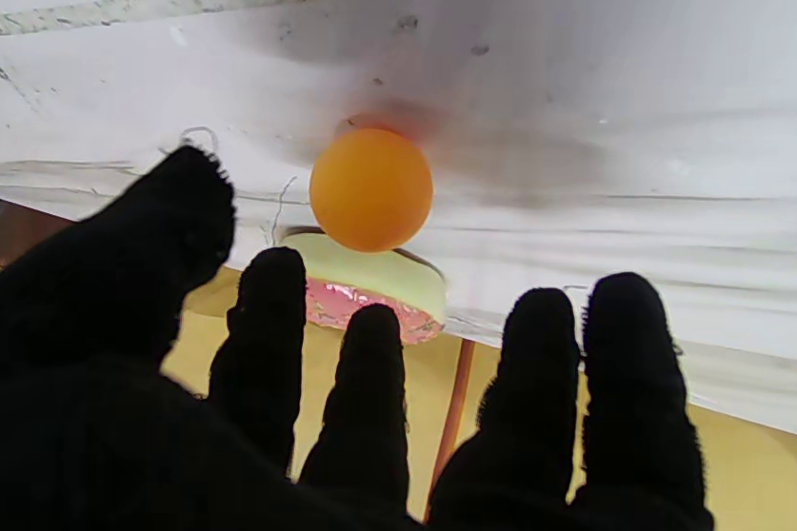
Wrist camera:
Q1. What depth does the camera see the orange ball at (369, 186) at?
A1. 15.6 centimeters

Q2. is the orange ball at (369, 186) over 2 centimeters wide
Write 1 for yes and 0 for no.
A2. 1

